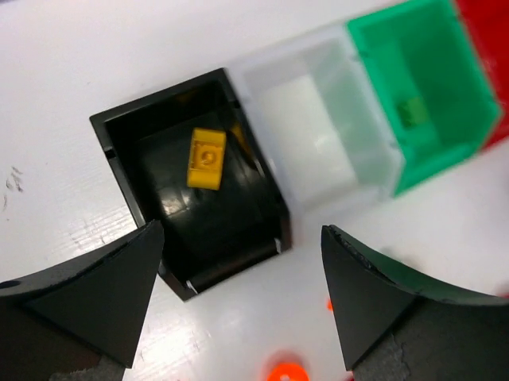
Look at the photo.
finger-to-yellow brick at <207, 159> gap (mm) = 180
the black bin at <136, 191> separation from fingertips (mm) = 141
